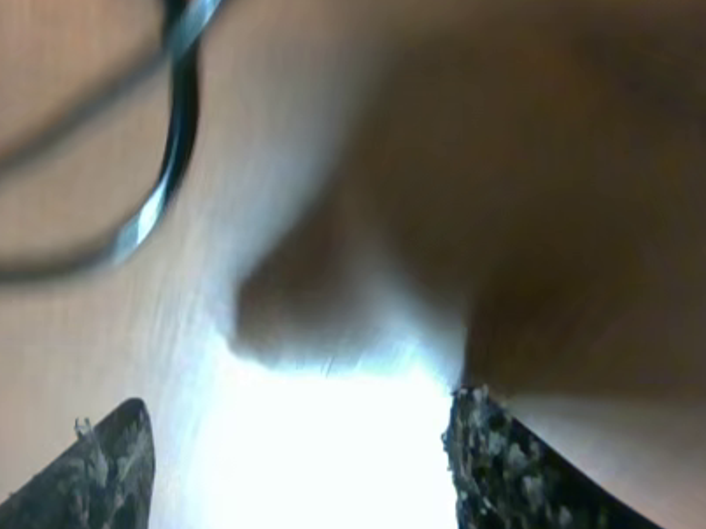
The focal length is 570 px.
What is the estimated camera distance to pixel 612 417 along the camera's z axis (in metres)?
0.10

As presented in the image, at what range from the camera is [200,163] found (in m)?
0.11

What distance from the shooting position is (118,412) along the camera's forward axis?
0.08 meters

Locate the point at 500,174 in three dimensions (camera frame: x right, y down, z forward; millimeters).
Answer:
(23, -15, 95)

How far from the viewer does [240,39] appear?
0.320 ft

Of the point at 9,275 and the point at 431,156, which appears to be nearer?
the point at 431,156

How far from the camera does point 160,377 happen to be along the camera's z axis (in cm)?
12.3

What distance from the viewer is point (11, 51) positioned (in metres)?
0.11

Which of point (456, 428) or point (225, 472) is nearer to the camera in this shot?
point (456, 428)

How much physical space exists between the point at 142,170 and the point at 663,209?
91 mm

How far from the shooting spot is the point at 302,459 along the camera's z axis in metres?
0.12

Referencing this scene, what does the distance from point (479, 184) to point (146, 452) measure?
0.238 ft

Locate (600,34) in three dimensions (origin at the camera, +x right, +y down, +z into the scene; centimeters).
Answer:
(3.6, -3.4, 8.6)

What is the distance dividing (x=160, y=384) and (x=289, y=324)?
3.6 centimetres

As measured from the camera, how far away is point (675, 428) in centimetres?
10.1

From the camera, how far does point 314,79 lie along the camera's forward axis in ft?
0.32

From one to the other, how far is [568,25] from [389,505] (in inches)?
3.68

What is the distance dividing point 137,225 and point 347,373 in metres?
0.05

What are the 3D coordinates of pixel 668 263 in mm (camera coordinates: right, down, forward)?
(48, 0, 93)

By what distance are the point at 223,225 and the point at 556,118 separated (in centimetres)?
6.1

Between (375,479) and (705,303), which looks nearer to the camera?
(705,303)
